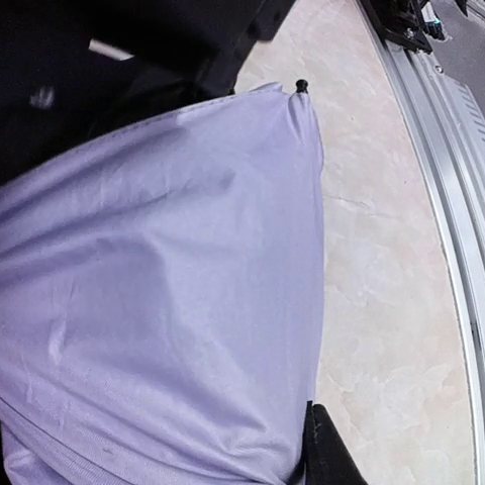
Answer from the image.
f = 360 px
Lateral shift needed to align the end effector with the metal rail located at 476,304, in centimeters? Looks like 12.7 centimeters right.
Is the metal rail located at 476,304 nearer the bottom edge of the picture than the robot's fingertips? No.
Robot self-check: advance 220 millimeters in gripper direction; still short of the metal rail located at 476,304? No
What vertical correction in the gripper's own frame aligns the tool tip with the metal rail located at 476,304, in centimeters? Move the gripper 3.6 centimeters down.
